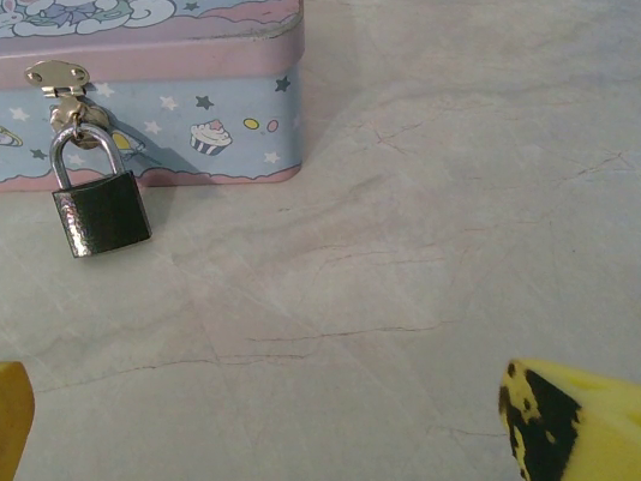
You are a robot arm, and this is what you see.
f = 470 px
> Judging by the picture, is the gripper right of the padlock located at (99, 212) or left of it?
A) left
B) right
B) right
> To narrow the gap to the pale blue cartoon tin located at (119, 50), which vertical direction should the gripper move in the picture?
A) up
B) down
A) up
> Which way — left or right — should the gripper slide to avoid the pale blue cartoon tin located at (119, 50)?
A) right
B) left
A) right
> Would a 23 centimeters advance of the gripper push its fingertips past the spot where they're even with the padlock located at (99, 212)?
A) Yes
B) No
A) Yes
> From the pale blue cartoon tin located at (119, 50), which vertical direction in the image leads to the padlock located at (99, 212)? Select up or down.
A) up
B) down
B) down
